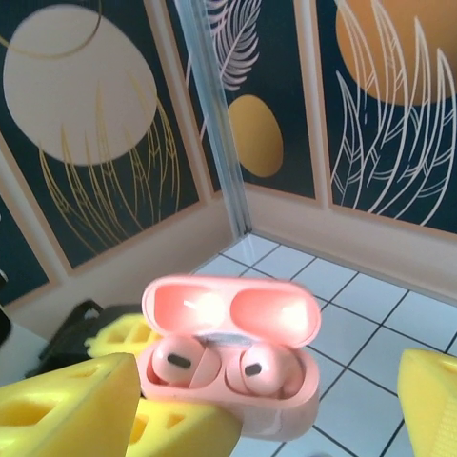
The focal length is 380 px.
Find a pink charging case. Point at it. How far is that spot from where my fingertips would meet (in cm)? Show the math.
Where the fingertips would meet: pixel (267, 371), depth ~ 9.3 cm
Pink charging case: pixel (231, 313), depth ~ 12.3 cm
Forward = object depth - fingertip depth = 12.3 - 9.3 = 3.0 cm
Right of the fingertips ~ -1.1 cm
Down from the fingertips ~ -0.8 cm
Total distance = sqrt(forward**2 + right**2 + down**2) = sqrt(3.0**2 + (-1.1)**2 + (-0.8)**2) = 3.3 cm
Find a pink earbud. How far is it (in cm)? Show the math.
Location: (182, 362)
Edge pixels: (154, 352), (217, 373)
Size in pixels = sqrt((217 - 154)**2 + (373 - 352)**2) = 66 px
Real size ~ 2.1 cm
Depth = focal length * real size / size in pixels = 380 * 2.1 / 66 = 12.1 cm
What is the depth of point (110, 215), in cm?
73.1
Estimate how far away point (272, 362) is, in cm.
10.8
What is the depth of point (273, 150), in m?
0.781
